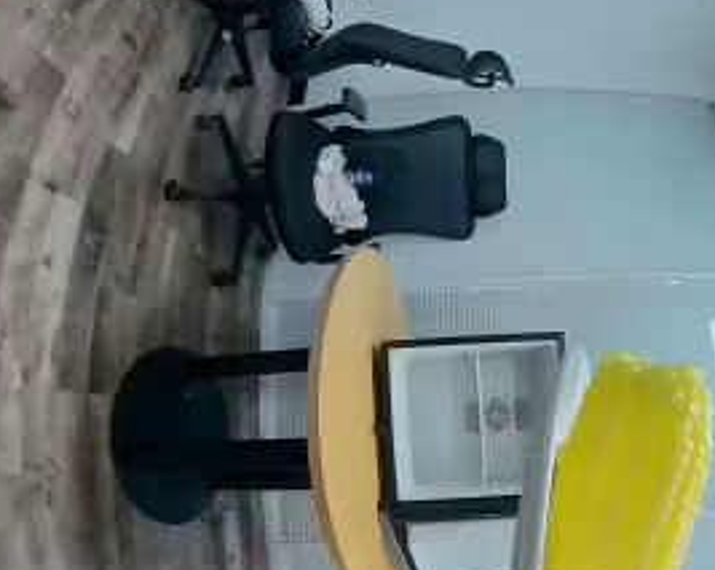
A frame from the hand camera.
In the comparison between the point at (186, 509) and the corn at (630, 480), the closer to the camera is the corn at (630, 480).
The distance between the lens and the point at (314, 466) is 65 cm.
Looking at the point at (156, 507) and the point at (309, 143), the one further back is the point at (309, 143).
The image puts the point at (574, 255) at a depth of 160 cm.
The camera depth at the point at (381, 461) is 92 cm.
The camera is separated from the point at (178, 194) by 142 cm.
